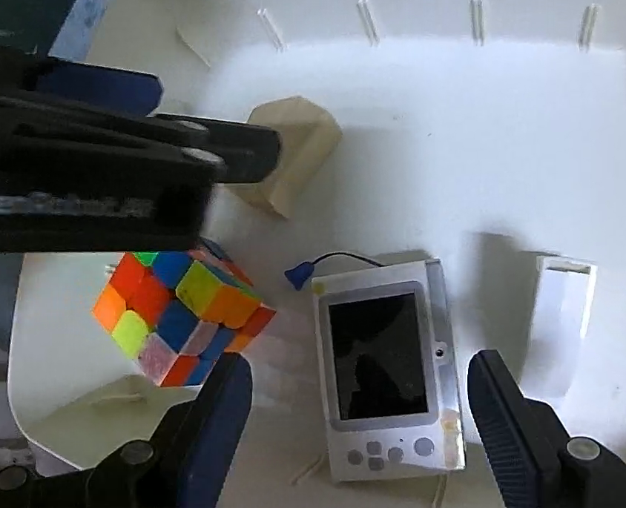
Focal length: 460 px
### What is the distance between the camera and the spot at pixel 144,7? Round it.
0.22 m

### What is the distance between the camera and the spot at pixel 503,208? Round it.
0.20 m

### What is the distance between the camera and the spot at pixel 409,314? Round it.
0.18 m

